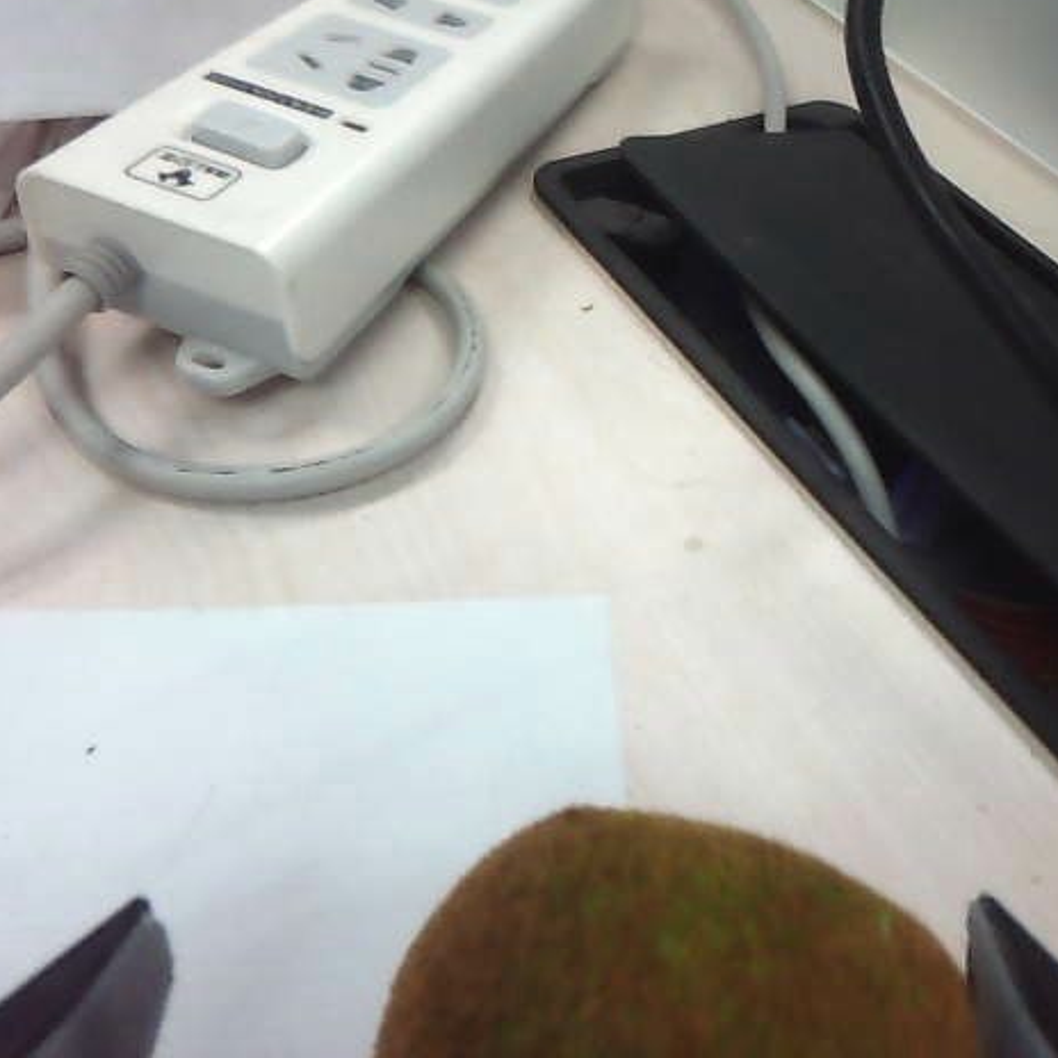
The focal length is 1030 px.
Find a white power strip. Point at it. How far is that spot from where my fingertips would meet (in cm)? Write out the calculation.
Where the fingertips would meet: pixel (563, 911), depth ~ 9.6 cm
White power strip: pixel (279, 185), depth ~ 20.0 cm
Forward = object depth - fingertip depth = 20.0 - 9.6 = 10.4 cm
Right of the fingertips ~ -6.4 cm
Down from the fingertips ~ -9.9 cm
Distance = sqrt(forward**2 + right**2 + down**2) = sqrt(10.4**2 + (-6.4)**2 + (-9.9)**2) = 15.7 cm
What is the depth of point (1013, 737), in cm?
18.8
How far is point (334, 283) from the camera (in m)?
0.205
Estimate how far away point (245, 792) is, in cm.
16.5
